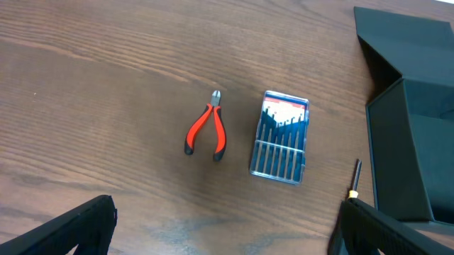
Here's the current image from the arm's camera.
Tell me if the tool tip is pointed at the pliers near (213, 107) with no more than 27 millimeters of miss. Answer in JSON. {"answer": false}
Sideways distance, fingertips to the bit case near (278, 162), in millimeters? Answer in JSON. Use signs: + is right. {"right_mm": 69}
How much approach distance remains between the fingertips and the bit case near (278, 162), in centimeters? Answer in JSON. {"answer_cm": 19.2}
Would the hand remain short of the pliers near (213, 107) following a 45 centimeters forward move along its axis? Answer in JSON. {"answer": false}
